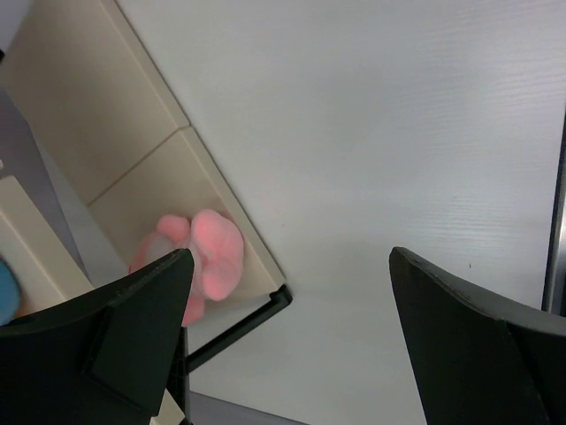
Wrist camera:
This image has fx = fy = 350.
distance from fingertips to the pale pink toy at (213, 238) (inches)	9.4
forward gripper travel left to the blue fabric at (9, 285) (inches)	1.8
